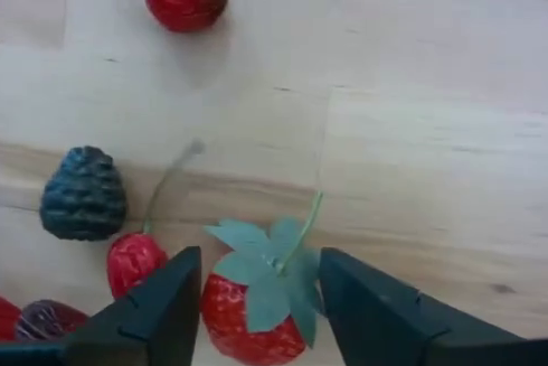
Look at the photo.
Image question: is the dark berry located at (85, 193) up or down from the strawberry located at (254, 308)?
Up
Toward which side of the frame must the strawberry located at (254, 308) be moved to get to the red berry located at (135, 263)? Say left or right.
Left
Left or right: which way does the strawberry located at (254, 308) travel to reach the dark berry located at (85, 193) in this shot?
Left
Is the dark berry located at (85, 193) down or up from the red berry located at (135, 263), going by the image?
Up
